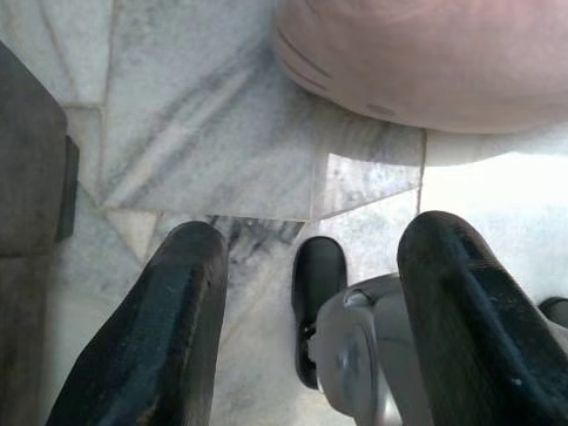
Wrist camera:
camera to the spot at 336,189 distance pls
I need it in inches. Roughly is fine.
24 inches.
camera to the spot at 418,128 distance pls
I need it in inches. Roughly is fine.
25 inches.
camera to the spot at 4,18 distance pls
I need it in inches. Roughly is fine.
26 inches.
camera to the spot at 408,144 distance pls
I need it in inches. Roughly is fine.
25 inches.
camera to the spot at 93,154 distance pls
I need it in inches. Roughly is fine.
25 inches.
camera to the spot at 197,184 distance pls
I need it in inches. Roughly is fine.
25 inches.
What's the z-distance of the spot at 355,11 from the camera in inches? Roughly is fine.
15 inches.
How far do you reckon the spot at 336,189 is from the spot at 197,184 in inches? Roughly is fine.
7 inches.
